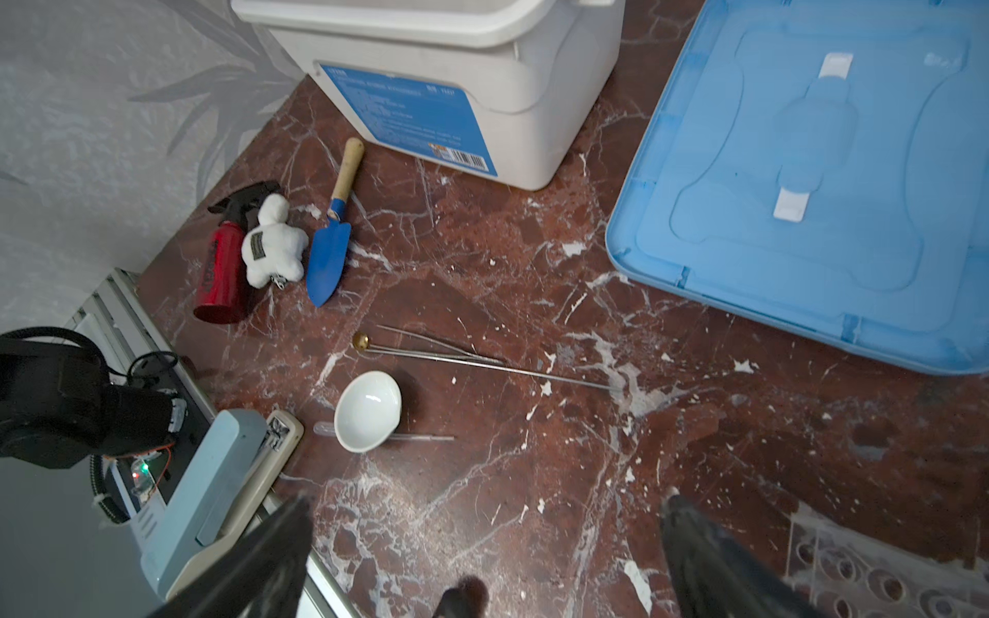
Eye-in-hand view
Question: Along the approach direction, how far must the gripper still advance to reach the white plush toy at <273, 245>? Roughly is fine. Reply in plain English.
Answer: The approach depth from the fingertips to the white plush toy at <273, 245> is about 0.32 m.

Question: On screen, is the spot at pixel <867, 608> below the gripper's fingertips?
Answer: Yes.

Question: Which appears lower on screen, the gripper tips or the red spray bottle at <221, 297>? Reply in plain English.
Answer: In the image, the gripper tips appear lower than the red spray bottle at <221, 297>.

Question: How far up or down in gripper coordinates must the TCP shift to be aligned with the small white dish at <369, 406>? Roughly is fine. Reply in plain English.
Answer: In the gripper frame, the vertical correction needed to align with the small white dish at <369, 406> is 0.13 m down.

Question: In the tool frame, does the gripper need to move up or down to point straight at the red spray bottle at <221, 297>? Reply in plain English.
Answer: For pointing at the red spray bottle at <221, 297>, the required vertical shift in the gripper's own frame is down.

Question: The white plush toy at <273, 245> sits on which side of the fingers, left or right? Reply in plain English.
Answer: Horizontally, the white plush toy at <273, 245> is offset from the gripper to the left.

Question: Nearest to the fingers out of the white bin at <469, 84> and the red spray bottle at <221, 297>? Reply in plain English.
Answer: Comparing the white bin at <469, 84> with the red spray bottle at <221, 297>, the fingertips are nearer to the white bin.

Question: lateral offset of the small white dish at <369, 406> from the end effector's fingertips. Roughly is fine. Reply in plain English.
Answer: The off-center distance of the small white dish at <369, 406> from the gripper centerline is 0.10 m left.

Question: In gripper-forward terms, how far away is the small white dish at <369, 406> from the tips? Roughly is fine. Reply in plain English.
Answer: Only counting the approach direction, the small white dish at <369, 406> is forward of the fingertip plane by 0.19 m.

